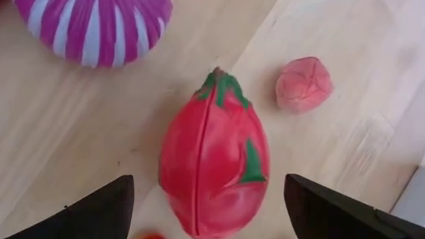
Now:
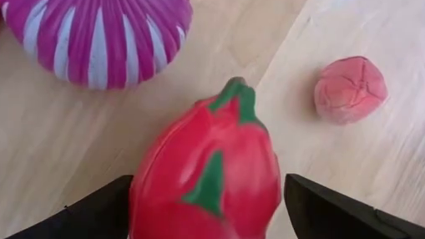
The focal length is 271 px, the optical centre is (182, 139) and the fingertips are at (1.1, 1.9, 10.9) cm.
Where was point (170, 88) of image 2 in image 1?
[151, 71]
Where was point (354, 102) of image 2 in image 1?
[305, 94]
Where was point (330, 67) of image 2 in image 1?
[289, 65]
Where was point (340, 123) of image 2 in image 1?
[294, 112]
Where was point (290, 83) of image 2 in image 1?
[256, 76]
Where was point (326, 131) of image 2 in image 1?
[284, 120]
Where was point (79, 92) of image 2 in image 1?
[71, 69]
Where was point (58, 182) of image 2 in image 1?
[48, 146]
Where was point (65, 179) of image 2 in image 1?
[55, 143]
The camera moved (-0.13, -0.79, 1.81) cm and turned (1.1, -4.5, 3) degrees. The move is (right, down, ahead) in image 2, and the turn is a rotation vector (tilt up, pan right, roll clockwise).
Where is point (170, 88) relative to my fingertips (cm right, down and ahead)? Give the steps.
Same point in image 1: (151, 71)
Lens distortion: small
Corrected for the turn = (151, 71) rotated by (-1.1, 4.5, -3) degrees = (169, 78)
Disparity in y = 78 - 88 = -10 px
Pixels from centre = 78 - 139 = -61 px
Depth = (focal length × move down - pixels from centre × move ahead) / disparity = (271 × (-0.79) - (-61) × 1.81) / (-10) = (-214.09 - (-110.41)) / (-10) = -103.68 / (-10) = 10.4 cm
Right of the camera = (x - centre x) × depth / focal length = (170 - 182) × 10.4 / 271 = -0.5 cm
Down from the camera = (y - centre y) × depth / focal length = (88 - 139) × 10.4 / 271 = -2.0 cm
From the fingertips = (right, down, depth) - fingertips = (-0.5, -2.0, 10.4) - (1.1, 1.9, 10.9) = (-1.6, -3.9, -0.5) cm
Between the fingers? no
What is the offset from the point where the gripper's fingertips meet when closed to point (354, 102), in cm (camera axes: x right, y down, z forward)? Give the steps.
Same point in image 1: (305, 94)
Lens distortion: small
Corrected for the turn = (305, 94) rotated by (-1.1, 4.5, -3) degrees = (329, 90)
Disparity in x = 329 - 354 = -25 px
Pixels from centre = 329 - 182 = 147 px
Depth = (focal length × move right - pixels from centre × move ahead) / disparity = (271 × (-0.13) - 147 × 1.81) / (-25) = (-35.23 - 266.07) / (-25) = -301.3 / (-25) = 12.1 cm
Right of the camera = (x - centre x) × depth / focal length = (354 - 182) × 12.1 / 271 = 7.7 cm
Down from the camera = (y - centre y) × depth / focal length = (102 - 139) × 12.1 / 271 = -1.7 cm
From the fingertips = (right, down, depth) - fingertips = (7.7, -1.7, 12.1) - (1.1, 1.9, 10.9) = (6.6, -3.6, 1.2) cm
Between the fingers? no
